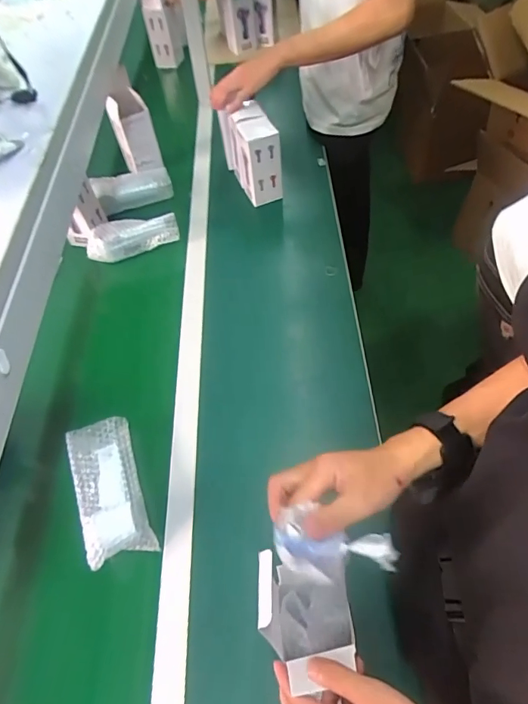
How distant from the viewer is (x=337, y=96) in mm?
1029

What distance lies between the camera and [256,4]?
131.1 centimetres

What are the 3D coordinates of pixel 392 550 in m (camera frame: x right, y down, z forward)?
(0.100, 0.154, 0.340)

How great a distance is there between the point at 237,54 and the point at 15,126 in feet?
3.95

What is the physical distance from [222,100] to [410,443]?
83.3cm

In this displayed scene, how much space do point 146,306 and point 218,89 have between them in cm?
48.3

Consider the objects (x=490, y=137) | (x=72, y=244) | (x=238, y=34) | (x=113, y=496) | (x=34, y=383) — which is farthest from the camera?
(x=490, y=137)

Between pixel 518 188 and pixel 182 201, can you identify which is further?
pixel 518 188

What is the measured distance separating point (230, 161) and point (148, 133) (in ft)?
0.65

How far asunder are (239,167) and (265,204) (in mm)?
107

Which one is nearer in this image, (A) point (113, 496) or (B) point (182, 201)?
(A) point (113, 496)

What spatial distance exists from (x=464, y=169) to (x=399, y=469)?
70.47 inches

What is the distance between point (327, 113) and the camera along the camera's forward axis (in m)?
1.07

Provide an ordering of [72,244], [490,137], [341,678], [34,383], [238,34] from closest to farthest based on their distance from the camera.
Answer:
[341,678] < [34,383] < [72,244] < [238,34] < [490,137]

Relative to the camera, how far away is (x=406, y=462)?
38.8 centimetres

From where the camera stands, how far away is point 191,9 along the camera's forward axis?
107.4 cm

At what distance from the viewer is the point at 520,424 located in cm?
31.6

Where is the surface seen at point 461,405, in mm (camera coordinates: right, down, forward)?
(192, 52, 429)

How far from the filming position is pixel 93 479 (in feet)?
2.11

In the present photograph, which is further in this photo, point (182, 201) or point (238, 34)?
point (238, 34)

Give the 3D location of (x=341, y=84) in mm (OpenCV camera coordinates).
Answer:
(177, -610, 1002)

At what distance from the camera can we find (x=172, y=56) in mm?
1360

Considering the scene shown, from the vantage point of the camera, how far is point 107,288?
0.97 metres
